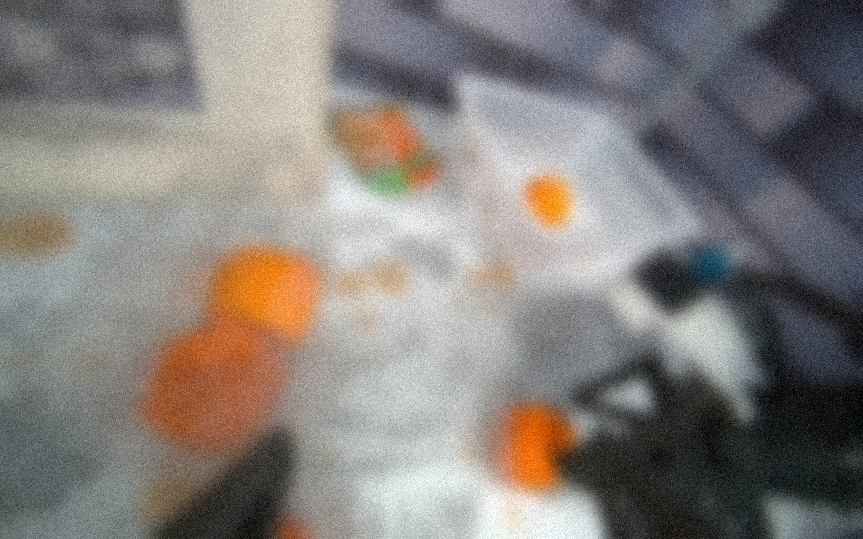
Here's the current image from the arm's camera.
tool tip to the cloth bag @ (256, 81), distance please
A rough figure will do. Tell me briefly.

About 27 centimetres straight-line.

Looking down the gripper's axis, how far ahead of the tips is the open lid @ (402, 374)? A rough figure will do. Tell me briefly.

About 14 centimetres.

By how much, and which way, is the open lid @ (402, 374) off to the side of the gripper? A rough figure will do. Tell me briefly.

It comes to 3 centimetres to the left.

